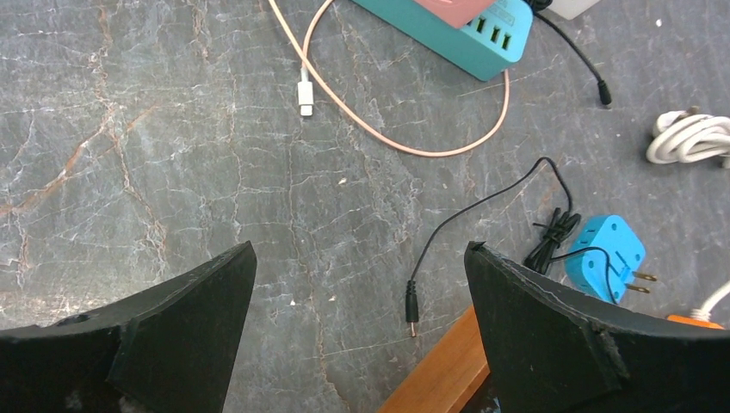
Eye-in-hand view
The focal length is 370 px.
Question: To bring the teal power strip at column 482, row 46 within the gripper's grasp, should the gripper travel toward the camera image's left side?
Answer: no

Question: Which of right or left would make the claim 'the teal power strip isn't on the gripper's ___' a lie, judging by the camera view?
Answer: right

